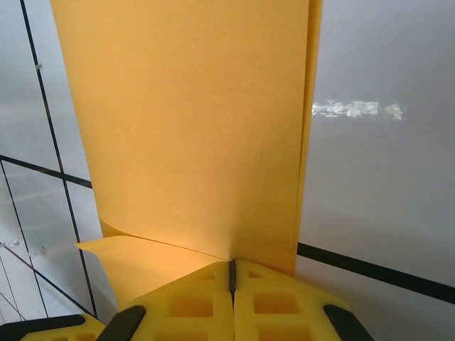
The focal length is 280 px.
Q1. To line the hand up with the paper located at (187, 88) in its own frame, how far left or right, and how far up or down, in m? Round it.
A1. left 0.01 meters / up 0.06 meters

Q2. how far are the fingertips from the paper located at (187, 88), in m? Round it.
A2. 0.06 meters

